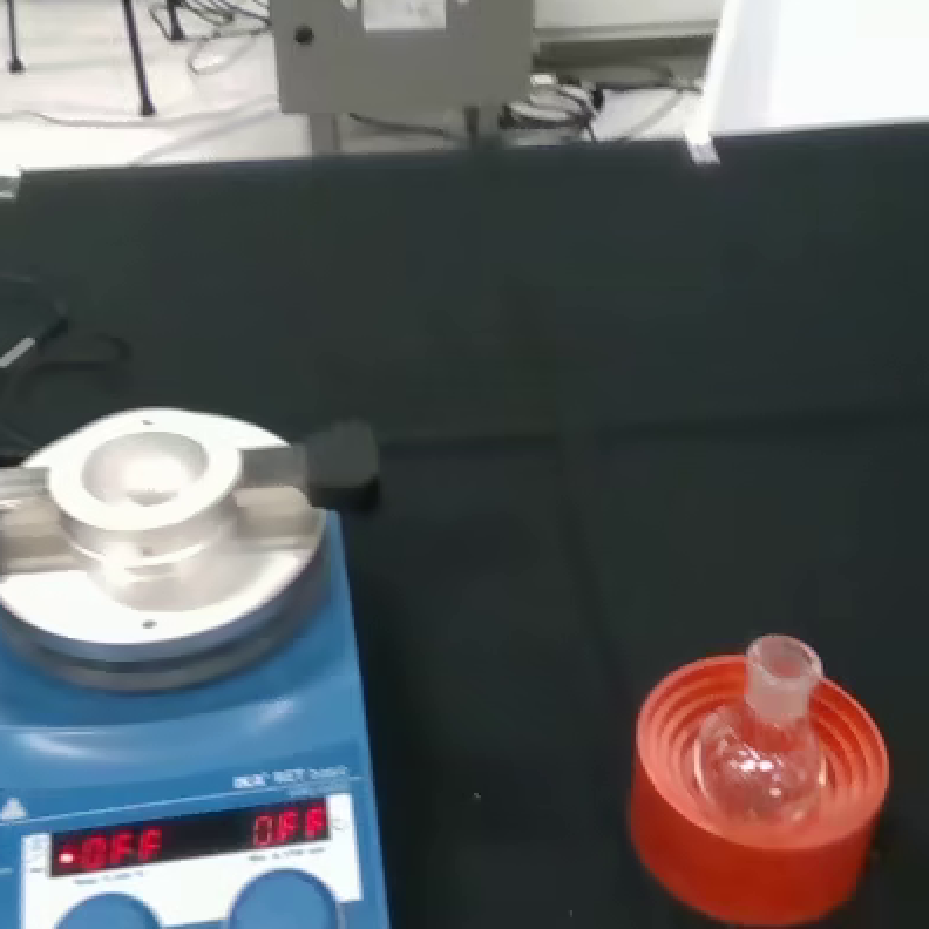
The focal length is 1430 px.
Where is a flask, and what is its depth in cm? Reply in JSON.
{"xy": [761, 744], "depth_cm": 54.3}
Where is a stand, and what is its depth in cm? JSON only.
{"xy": [754, 883], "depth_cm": 53.2}
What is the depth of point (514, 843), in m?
0.58
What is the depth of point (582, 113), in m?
2.70
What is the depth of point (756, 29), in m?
2.14
